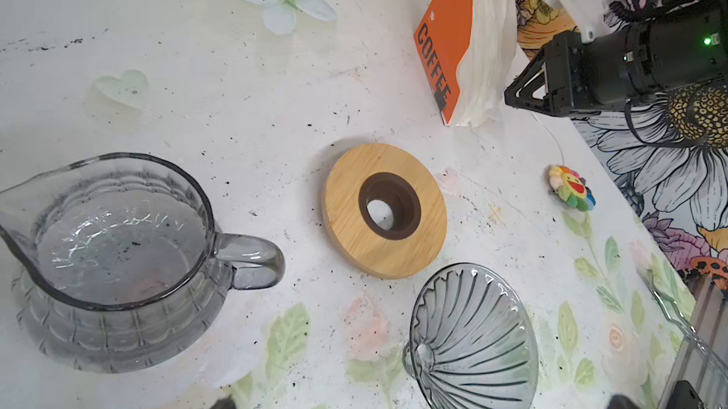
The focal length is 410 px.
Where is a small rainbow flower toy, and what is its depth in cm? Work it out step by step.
Pixel: (569, 184)
Edges: (550, 167), (592, 208)
Size in pixels = √((592 - 550)² + (208 - 167)²) = 59 px
Real size ≈ 7.2 cm
Distance from the camera = focal length · real size / size in pixels = 410 · 7.2 / 59 = 50.0 cm
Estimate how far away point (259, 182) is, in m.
0.340
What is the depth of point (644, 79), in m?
0.331
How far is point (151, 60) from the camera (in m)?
0.334
